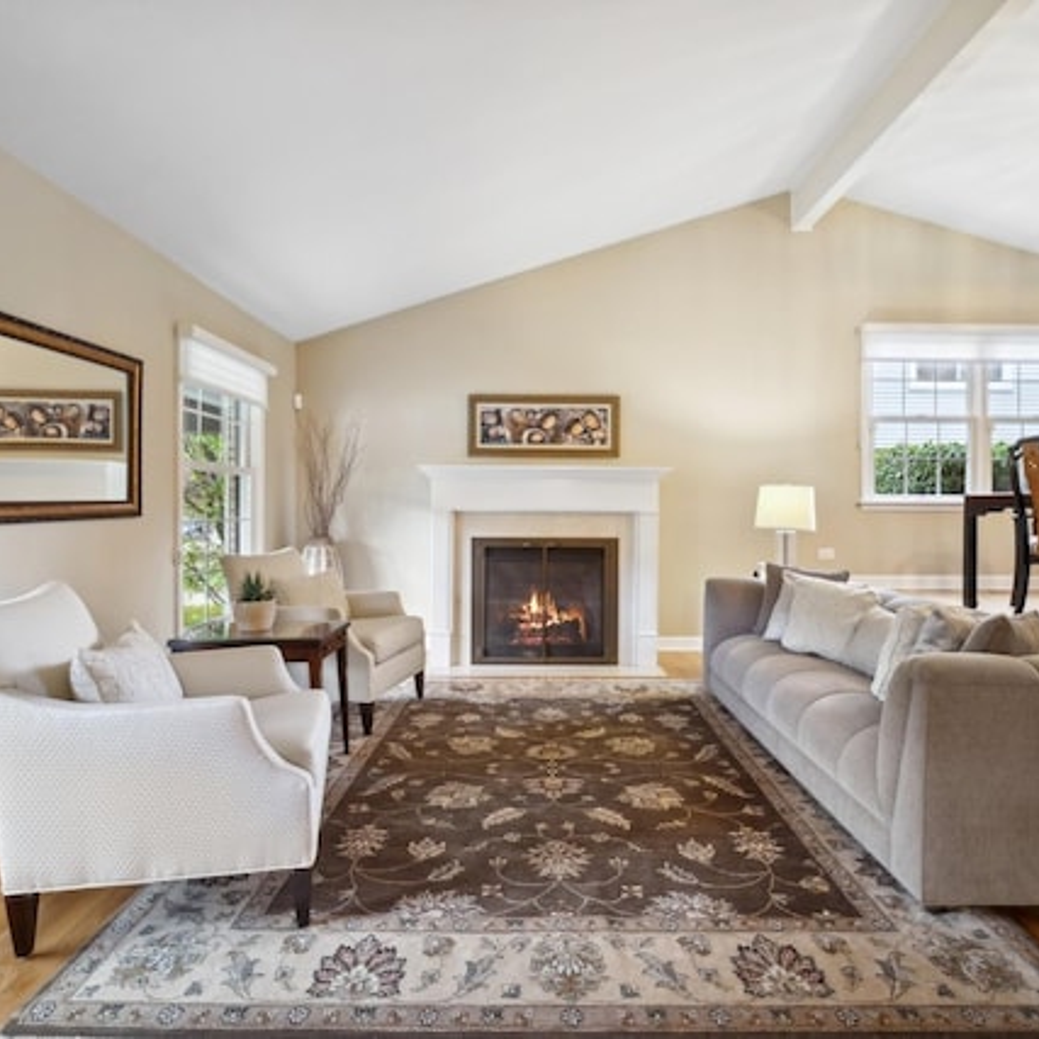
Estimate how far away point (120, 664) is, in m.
1.993
